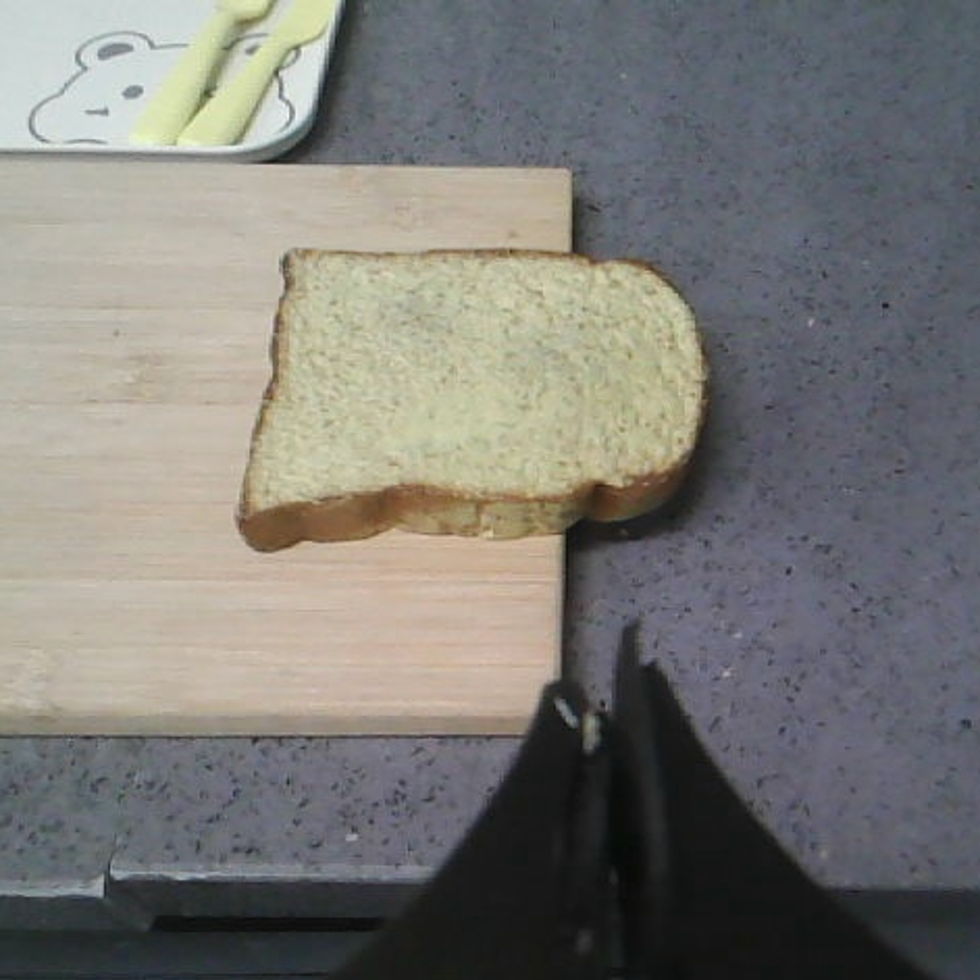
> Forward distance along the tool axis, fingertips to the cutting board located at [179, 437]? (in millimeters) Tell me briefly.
Approx. 215mm.
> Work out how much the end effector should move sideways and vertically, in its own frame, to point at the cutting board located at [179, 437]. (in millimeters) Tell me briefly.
Move 136mm left and 34mm down.
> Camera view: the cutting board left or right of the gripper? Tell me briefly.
The answer is left.
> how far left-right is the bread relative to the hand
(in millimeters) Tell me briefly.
Best guess: 41mm left.
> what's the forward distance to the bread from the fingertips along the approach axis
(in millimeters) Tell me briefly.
210mm ahead.
